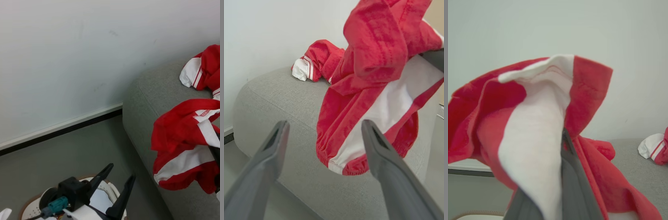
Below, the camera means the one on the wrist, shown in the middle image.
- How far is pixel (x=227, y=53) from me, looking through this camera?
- ~54.6 centimetres
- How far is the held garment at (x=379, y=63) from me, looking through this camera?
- ~14.4 centimetres
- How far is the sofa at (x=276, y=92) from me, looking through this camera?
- ~48.8 centimetres
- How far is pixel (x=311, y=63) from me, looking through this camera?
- ~55.2 centimetres
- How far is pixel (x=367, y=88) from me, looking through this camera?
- ~20.3 centimetres
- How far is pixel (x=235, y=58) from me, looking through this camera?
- ~58.0 centimetres
